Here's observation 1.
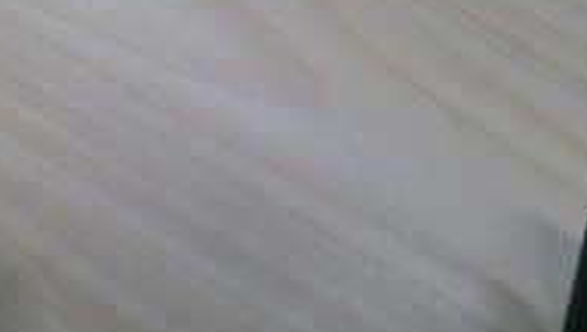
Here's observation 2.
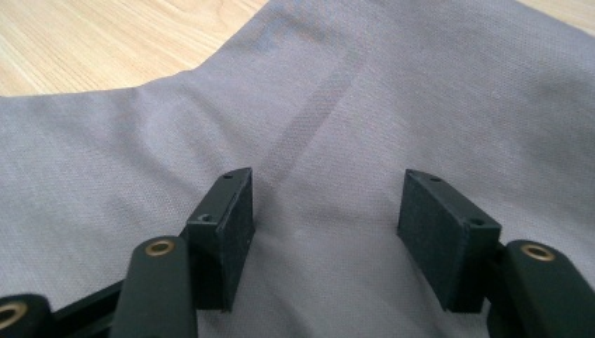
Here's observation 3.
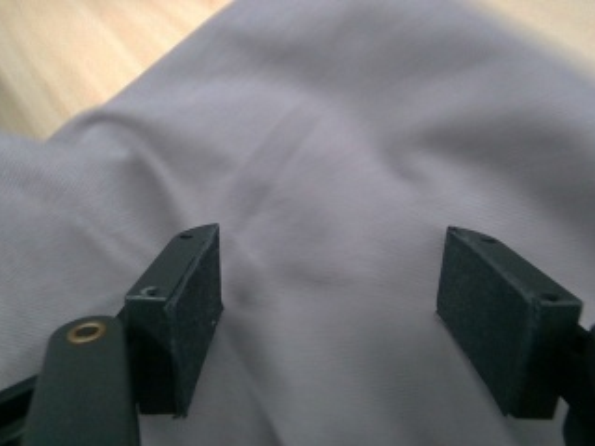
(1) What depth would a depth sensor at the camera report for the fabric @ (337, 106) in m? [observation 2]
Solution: About 0.132 m from the camera.
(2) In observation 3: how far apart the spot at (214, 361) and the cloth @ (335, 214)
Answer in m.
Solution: About 0.055 m apart.
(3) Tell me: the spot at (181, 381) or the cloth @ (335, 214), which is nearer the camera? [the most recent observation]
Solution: The spot at (181, 381) is in front.
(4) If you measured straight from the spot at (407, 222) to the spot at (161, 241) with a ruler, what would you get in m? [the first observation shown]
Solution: 0.039 m or so.
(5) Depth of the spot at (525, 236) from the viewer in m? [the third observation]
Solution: It's roughly 0.117 m from the lens.
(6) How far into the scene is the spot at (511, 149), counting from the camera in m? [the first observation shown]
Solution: That's 0.120 m.
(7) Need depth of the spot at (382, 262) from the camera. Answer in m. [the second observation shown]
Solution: It's 0.096 m away.
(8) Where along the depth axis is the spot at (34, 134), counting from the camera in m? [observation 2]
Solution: I'd estimate 0.129 m.
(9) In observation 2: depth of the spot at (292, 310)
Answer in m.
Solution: Its depth is about 0.090 m.
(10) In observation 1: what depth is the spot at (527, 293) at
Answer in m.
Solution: Somewhere near 0.107 m.
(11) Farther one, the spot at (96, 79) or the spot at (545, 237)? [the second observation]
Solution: The spot at (96, 79) is deeper.
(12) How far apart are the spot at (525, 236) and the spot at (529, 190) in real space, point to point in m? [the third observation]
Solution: I'd say 0.017 m.
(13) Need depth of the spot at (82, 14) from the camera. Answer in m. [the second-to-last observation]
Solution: About 0.187 m.
